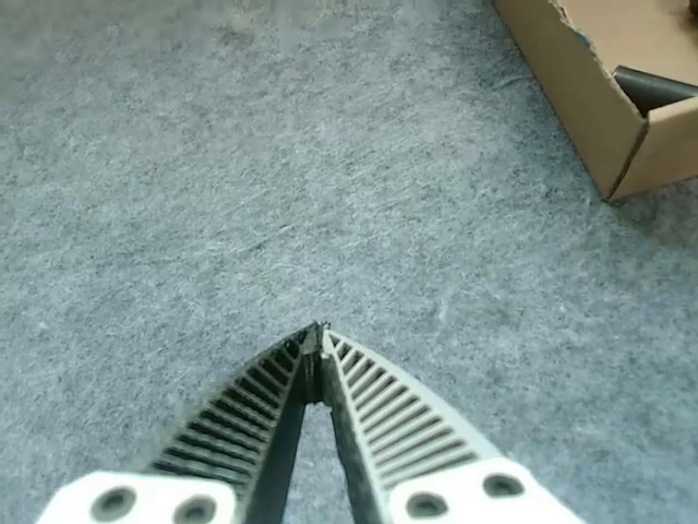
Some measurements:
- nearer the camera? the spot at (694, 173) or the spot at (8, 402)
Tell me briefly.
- The closer one is the spot at (694, 173).
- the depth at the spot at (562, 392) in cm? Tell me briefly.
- Close to 17.5 centimetres.
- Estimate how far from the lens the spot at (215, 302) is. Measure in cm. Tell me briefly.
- 22.2 centimetres, roughly.
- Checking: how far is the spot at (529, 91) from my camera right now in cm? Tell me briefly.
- Looks like 23.0 centimetres.
